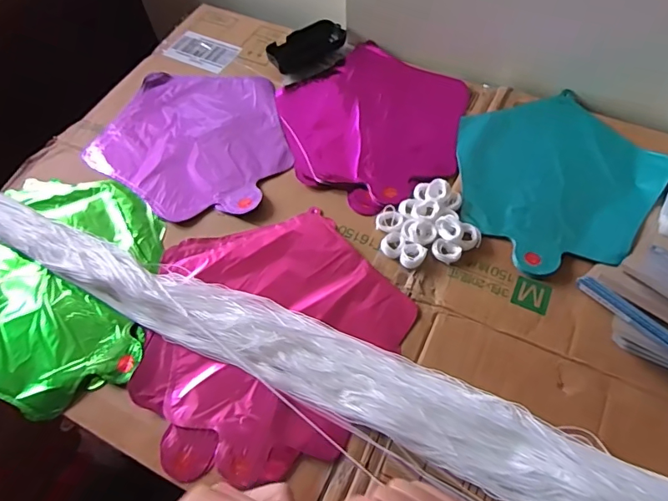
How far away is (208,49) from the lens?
2.310 feet

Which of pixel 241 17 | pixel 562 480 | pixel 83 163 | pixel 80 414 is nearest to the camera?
pixel 562 480

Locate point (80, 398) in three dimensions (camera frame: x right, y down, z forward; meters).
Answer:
(-0.236, 0.138, 0.445)

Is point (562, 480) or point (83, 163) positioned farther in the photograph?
point (83, 163)

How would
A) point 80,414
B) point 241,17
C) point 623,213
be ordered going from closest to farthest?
1. point 80,414
2. point 623,213
3. point 241,17

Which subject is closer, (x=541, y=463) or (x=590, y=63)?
(x=541, y=463)

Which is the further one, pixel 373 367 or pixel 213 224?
pixel 213 224

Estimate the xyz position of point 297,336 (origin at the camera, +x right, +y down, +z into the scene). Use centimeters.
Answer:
(-3.4, 7.9, 44.5)

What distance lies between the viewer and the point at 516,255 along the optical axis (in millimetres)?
500

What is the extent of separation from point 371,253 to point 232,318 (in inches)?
6.27

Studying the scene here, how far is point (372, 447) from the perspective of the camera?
419 millimetres

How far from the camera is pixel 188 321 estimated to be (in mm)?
455

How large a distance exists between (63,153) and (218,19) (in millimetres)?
316

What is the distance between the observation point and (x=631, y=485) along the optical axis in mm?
374

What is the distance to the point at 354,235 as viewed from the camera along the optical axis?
0.52 m

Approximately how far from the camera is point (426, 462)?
409 millimetres

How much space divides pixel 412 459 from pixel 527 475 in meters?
0.09

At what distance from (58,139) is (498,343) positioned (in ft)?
1.91

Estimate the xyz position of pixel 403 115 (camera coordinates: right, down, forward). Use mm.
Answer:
(87, -171, 614)

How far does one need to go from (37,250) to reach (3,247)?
9.2 cm

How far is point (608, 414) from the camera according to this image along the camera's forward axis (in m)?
0.42

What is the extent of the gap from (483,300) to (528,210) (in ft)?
0.40

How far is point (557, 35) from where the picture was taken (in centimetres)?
63.0
